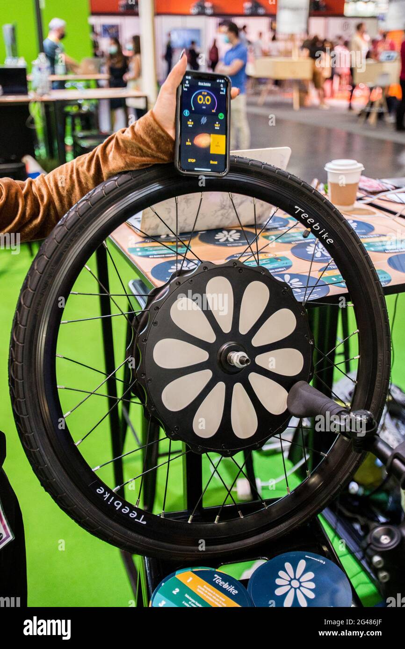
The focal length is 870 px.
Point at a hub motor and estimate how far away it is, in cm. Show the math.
Pixel: (221, 356)
Endpoints: (204, 452), (241, 263)
Size in pixels = √((241 − 204)² + (452 − 263)²) = 193 px
Physical size ≈ 26.5 cm
Distance from the camera = focal length × physical size ÷ size in pixels = 870 × 26.5 ÷ 193 = 119.5 cm
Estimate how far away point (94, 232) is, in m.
1.119
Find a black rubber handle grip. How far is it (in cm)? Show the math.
Pixel: (311, 402)
Endpoints: (288, 395), (348, 412)
Size in pixels = √((348 − 288)² + (412 − 395)²) = 62 px
Physical size ≈ 8.4 cm
Distance from the camera = focal length × physical size ÷ size in pixels = 870 × 8.4 ÷ 62 = 117.9 cm
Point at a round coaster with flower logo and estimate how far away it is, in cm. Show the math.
Pixel: (300, 582)
Endpoints: (249, 581), (349, 584)
Size in pixels = √((349 − 249)² + (584 − 581)²) = 100 px
Physical size ≈ 14.6 cm
Distance from the camera = focal length × physical size ÷ size in pixels = 870 × 14.6 ÷ 100 = 127.0 cm
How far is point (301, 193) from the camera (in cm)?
122.7
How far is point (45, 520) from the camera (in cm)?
191.9
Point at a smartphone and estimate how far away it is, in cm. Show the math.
Pixel: (203, 124)
Endpoints: (201, 174), (204, 73)
Size in pixels = √((204 − 201)² + (174 − 73)²) = 101 px
Physical size ≈ 13.5 cm
Distance from the camera = focal length × physical size ÷ size in pixels = 870 × 13.5 ÷ 101 = 116.3 cm
